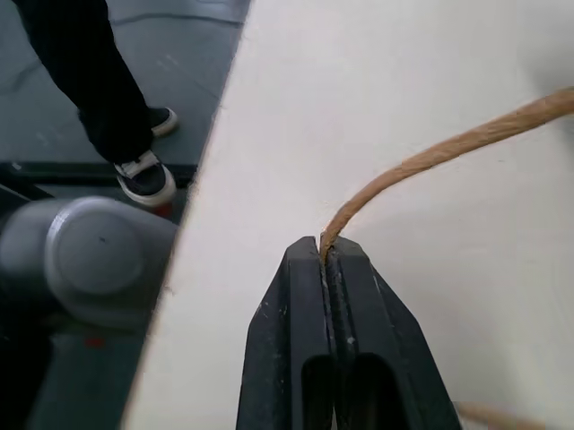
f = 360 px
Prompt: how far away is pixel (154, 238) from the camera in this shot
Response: 261 mm

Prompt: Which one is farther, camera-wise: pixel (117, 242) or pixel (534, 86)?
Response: pixel (117, 242)

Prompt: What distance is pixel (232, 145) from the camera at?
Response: 133 mm

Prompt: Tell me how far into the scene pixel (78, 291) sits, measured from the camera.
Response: 214 mm

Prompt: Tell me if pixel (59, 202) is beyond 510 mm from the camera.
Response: no

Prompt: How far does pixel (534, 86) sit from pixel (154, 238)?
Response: 240 mm

